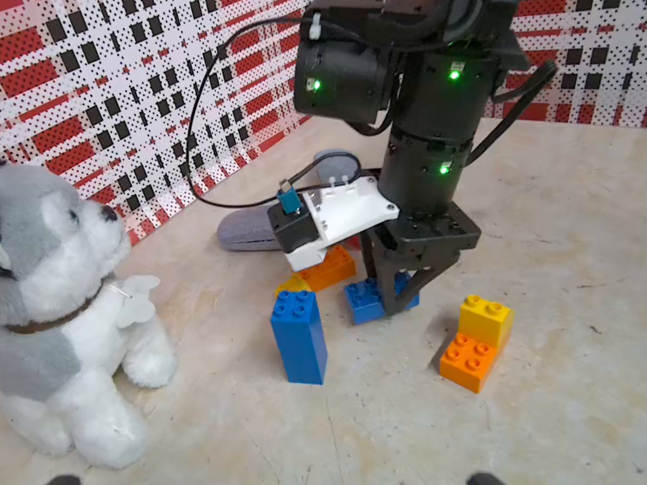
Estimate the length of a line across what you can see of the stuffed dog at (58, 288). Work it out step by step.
Real size: about 23.6 cm
Edge pixels: (10, 164), (127, 465)
Size in pixels = sqrt((127 - 10)^2 + (465 - 164)^2) = 323 px
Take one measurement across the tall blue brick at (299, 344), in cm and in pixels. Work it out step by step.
Real size: about 8.1 cm
Edge pixels: (290, 291), (307, 383)
Size in pixels = sqrt((307 - 290)^2 + (383 - 291)^2) = 94 px
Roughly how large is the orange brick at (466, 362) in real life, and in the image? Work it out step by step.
Real size: about 3.6 cm
Edge pixels: (456, 382), (477, 341)
Size in pixels = sqrt((477 - 456)^2 + (382 - 341)^2) = 46 px
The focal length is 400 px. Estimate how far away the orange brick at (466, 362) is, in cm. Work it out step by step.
Distance from the camera = focal length * real size / size in pixels = 400 * 3.6 / 46 = 31.3 cm
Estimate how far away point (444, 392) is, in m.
0.322
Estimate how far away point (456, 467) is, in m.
0.279
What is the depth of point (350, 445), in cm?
30.7
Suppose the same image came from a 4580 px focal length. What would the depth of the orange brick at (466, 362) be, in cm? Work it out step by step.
Distance from the camera = focal length * real size / size in pixels = 4580 * 3.6 / 46 = 358.4 cm
